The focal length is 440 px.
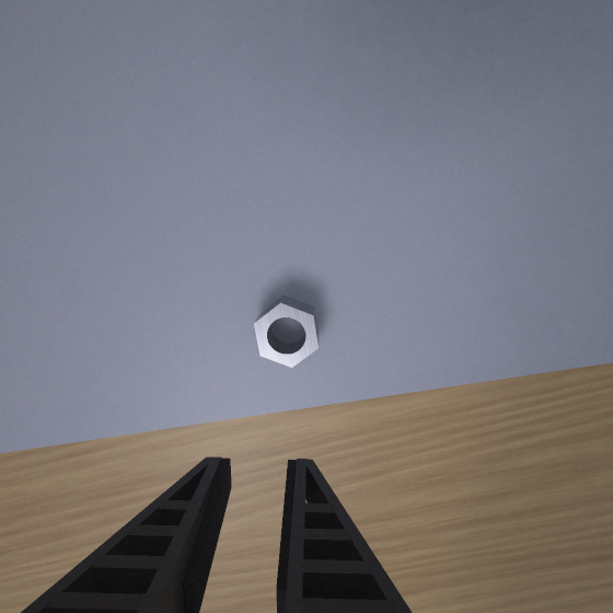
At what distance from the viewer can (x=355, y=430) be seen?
216 millimetres

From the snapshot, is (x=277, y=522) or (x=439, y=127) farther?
(x=277, y=522)

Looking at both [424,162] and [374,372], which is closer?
[424,162]

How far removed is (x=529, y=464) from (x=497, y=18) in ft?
0.65

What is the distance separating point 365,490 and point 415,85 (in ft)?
0.62

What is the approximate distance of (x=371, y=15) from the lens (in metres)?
0.17

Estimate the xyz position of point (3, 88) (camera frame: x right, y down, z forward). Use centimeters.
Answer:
(-12.3, -8.8, 17.8)

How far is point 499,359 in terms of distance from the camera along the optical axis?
0.657 feet

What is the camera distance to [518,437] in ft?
0.70

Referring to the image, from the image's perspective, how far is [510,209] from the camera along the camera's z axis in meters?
0.18

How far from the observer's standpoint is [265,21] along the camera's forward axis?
0.549 feet

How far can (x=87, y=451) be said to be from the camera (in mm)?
226

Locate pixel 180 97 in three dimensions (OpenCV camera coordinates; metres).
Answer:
(-0.051, -0.084, 0.176)

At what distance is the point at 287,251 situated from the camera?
19.1 cm

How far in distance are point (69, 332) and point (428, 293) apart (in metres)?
0.17

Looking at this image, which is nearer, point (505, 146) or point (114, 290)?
point (505, 146)

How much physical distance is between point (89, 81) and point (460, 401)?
0.696 feet
